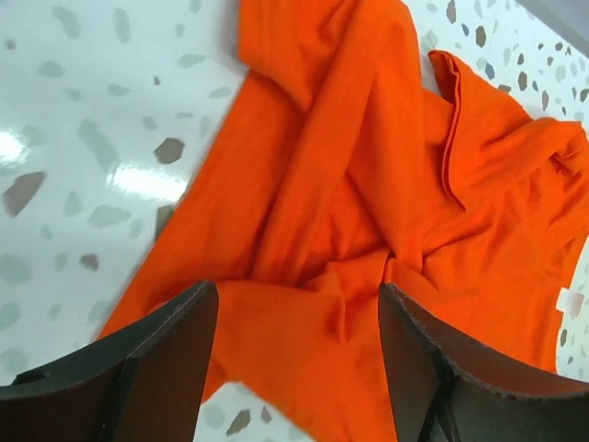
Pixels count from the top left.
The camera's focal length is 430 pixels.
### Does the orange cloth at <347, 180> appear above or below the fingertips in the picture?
above

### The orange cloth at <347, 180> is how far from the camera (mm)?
320

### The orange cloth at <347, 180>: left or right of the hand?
right

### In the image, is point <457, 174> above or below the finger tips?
above

